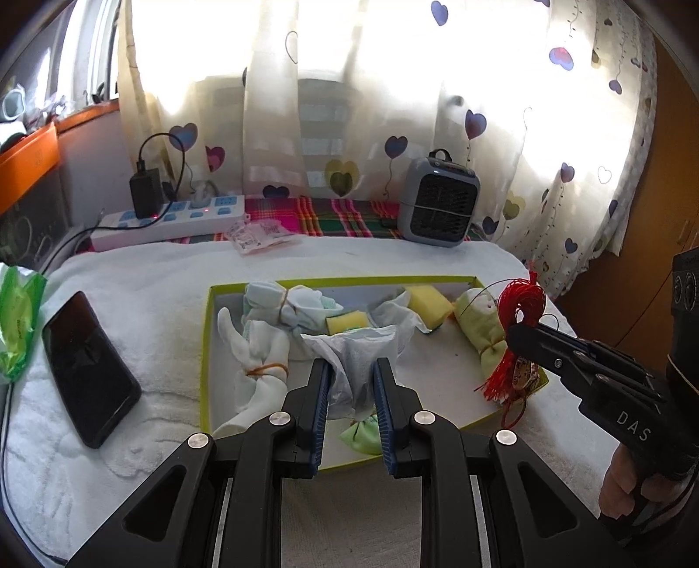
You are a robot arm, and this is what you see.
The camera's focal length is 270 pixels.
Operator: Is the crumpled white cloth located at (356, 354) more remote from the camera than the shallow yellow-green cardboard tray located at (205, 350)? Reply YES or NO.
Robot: NO
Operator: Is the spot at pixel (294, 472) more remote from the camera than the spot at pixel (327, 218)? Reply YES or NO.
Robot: NO
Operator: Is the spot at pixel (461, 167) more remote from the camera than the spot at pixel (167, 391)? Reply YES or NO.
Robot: YES
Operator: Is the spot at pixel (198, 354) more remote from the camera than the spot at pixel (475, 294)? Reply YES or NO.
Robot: NO
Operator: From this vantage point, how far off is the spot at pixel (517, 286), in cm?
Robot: Roughly 13.7cm from the viewpoint.
